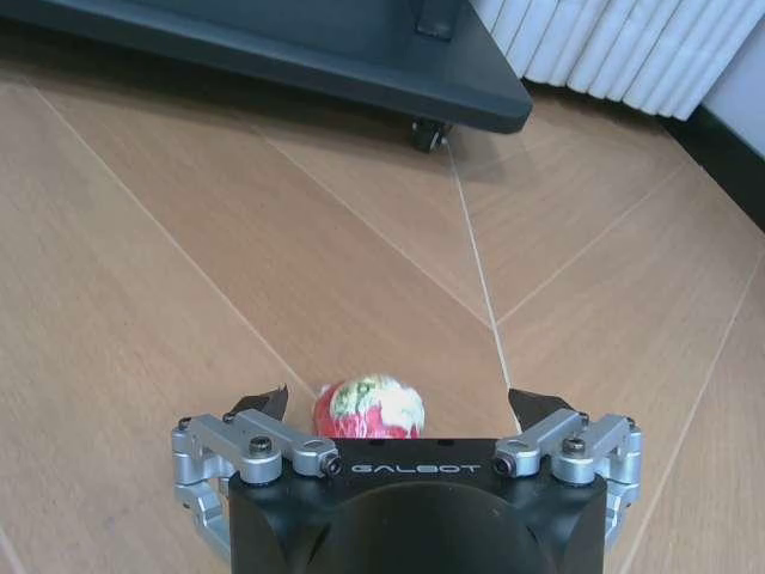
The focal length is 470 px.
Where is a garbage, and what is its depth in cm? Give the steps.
Position in the image: (368, 408)
Edges: (316, 406), (423, 406)
Apparent size = 423 − 316 = 107 px
True size ≈ 5.2 cm
Depth = focal length × true size / apparent size = 470 × 5.2 / 107 = 22.8 cm
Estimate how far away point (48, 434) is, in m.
0.215
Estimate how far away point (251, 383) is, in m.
0.262
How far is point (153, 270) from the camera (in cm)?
29.6
